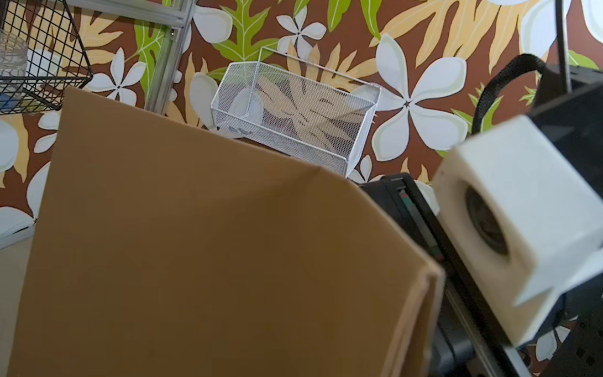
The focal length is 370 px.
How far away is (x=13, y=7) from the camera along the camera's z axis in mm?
445

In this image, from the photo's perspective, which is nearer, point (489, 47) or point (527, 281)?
point (527, 281)

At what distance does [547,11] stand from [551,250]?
642 mm

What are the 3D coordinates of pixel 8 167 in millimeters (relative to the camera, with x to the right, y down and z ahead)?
(-437, -34, 573)

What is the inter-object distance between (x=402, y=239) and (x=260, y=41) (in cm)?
70.9

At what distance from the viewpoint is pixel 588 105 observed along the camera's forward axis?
0.088 meters

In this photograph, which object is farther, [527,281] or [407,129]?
[407,129]

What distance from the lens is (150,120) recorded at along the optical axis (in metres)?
0.131

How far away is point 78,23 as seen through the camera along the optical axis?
552mm

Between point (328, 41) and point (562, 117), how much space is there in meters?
0.628

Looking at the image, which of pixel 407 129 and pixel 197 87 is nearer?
pixel 407 129

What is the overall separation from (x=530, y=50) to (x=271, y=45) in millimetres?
459

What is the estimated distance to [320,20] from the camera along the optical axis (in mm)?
662

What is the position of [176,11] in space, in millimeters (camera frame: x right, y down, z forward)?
(-246, -328, 701)

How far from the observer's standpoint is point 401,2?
0.609m

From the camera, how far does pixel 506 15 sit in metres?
0.566

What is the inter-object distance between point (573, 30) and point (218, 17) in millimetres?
636

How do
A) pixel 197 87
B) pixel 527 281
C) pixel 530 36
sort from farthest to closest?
pixel 197 87
pixel 530 36
pixel 527 281

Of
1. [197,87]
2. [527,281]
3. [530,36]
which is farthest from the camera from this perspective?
[197,87]

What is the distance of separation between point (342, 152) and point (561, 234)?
635 mm

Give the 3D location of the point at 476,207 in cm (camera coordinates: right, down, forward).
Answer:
(4.6, 0.4, 9.6)

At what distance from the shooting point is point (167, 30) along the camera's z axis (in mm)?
731

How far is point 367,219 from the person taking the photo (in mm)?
84
